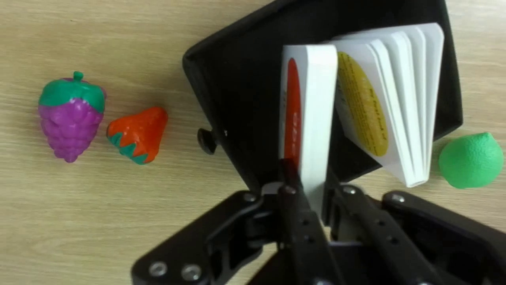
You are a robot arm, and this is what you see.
The width across the toy strawberry seen at (138, 135) works out to 42 mm.
The scene depth at the green toy fruit seen at (470, 160) is 267 mm.
The distance between the lens and the tray seen at (248, 95) is 263 mm.
